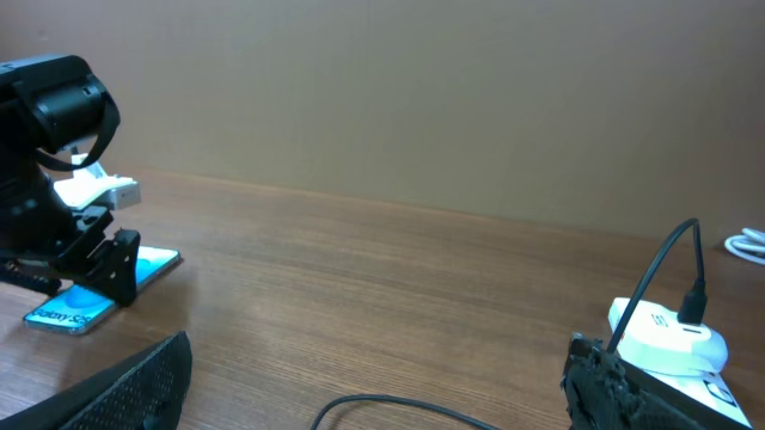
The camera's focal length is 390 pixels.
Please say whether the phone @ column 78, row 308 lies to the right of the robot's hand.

no

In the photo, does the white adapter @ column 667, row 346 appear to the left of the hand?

no

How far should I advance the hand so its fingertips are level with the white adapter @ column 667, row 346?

5.9 inches

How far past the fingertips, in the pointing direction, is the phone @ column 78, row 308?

8.9 inches

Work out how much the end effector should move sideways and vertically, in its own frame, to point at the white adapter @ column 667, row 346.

right: 8.5 inches and down: 5.5 inches

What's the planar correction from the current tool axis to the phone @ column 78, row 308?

left: 11.5 inches and down: 6.5 inches

